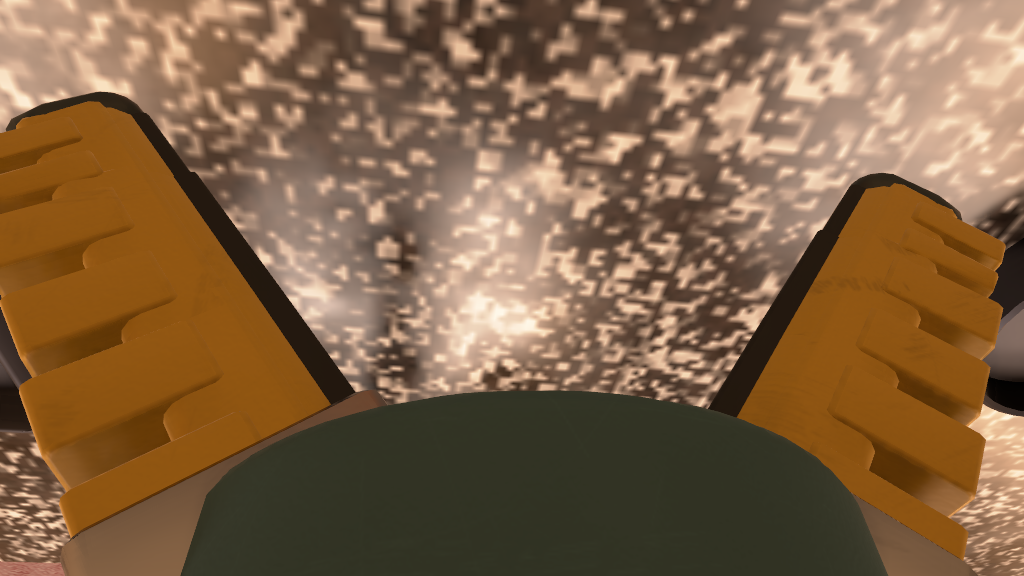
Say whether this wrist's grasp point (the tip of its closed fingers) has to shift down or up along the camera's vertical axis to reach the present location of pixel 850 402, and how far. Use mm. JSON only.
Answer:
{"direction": "down", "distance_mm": 27}

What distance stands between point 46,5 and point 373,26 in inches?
3.23

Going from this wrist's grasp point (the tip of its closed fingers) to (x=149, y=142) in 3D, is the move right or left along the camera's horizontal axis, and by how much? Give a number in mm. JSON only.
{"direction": "left", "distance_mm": 51}

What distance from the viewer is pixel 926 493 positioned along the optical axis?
7.0 cm

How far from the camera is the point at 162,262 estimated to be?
75mm

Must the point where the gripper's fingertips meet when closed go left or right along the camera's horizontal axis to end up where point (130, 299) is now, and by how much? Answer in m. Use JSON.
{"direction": "left", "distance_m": 0.040}

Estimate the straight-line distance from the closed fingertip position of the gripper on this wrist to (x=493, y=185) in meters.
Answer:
0.10

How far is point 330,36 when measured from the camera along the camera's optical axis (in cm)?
17.4

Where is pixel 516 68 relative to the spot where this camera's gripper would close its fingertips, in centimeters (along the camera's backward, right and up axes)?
(-6.5, 0.2, 4.6)

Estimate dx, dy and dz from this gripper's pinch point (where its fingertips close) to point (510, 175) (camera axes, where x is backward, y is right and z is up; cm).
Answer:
(-9.0, 0.0, 2.1)

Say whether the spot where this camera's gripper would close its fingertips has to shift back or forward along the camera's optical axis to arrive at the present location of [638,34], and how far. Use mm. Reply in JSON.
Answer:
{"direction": "forward", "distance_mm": 58}

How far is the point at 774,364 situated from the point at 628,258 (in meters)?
0.16

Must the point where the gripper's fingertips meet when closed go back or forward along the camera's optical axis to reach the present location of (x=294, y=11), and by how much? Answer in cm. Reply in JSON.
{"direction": "forward", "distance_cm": 5.2}

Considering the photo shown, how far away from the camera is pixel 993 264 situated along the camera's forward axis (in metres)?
0.10

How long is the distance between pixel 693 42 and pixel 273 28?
11.2 cm

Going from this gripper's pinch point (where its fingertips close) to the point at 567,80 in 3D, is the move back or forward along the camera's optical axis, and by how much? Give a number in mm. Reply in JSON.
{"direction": "forward", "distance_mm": 67}

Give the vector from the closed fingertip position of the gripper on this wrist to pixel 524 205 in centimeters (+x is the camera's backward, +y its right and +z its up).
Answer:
(-9.9, 0.5, 1.3)

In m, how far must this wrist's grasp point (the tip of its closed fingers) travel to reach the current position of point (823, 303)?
0.05

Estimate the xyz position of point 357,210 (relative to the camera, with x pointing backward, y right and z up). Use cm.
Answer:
(-21.6, -5.1, 2.5)

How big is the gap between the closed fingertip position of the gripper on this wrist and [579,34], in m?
0.08
